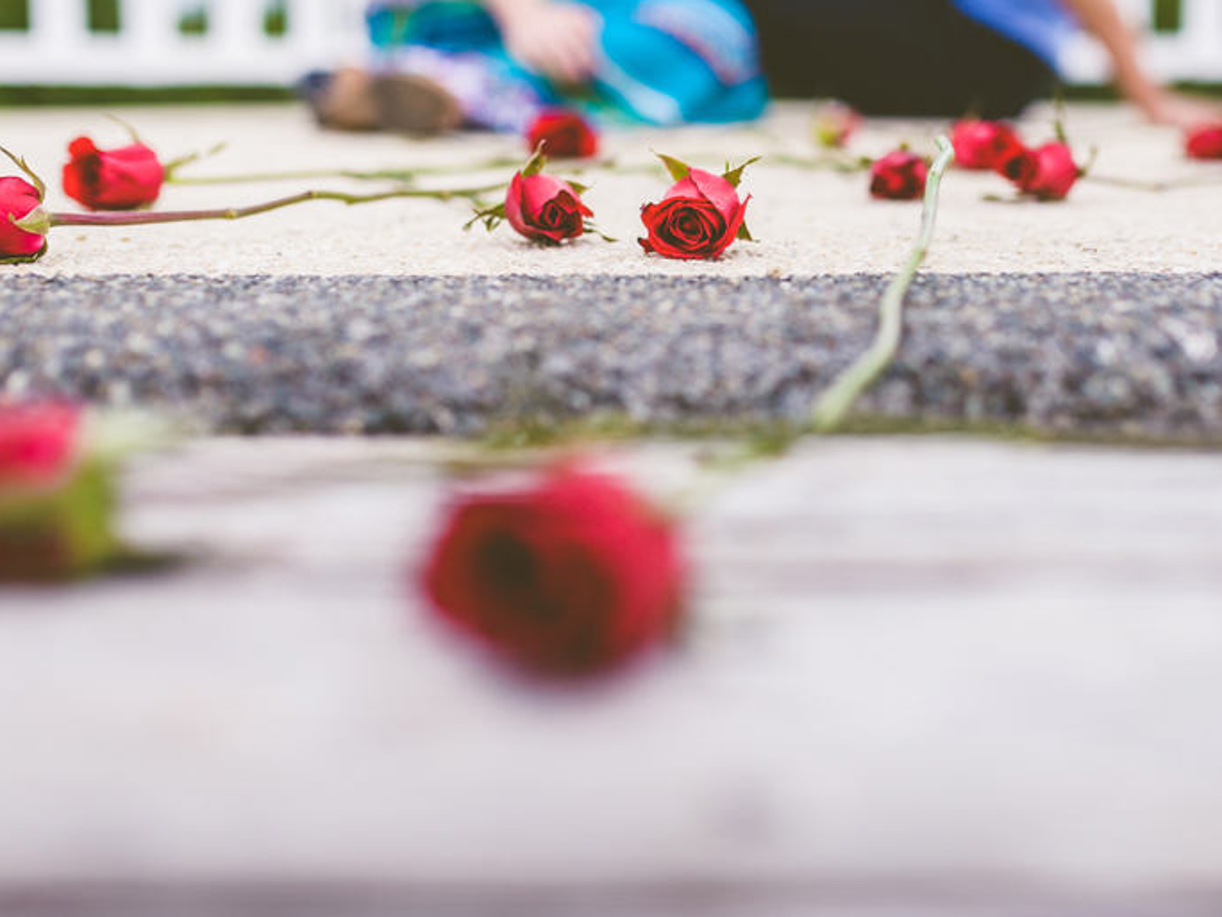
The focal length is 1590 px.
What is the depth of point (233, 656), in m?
0.79
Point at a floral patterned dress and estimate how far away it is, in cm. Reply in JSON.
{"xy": [631, 6], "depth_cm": 222.4}
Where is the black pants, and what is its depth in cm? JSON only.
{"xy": [870, 27], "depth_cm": 237.7}
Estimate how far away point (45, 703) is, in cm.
78.0
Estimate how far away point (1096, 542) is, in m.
0.84
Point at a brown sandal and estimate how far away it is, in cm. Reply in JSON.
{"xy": [385, 104], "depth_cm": 216.9}
